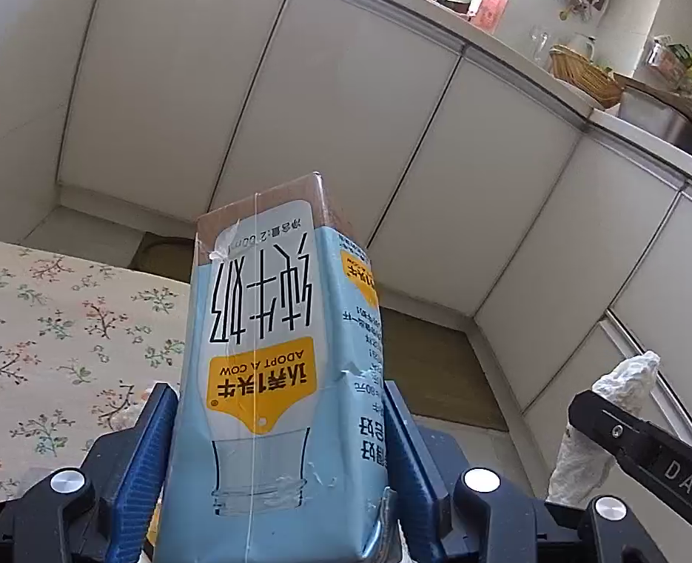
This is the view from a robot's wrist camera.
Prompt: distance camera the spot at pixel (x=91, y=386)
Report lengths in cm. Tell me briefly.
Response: Estimated at 36.8 cm.

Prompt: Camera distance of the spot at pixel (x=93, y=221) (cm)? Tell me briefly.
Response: Roughly 103.8 cm.

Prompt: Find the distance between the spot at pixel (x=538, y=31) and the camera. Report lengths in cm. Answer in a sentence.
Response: It's roughly 137.2 cm from the lens.

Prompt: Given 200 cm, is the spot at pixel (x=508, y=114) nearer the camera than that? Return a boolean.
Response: true

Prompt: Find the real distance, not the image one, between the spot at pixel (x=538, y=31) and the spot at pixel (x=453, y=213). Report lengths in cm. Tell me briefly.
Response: About 87.7 cm.

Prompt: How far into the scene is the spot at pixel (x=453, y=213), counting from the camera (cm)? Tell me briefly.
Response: About 114.1 cm from the camera.

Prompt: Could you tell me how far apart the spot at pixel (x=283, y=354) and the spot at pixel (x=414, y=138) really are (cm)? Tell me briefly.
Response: Just about 99.9 cm.

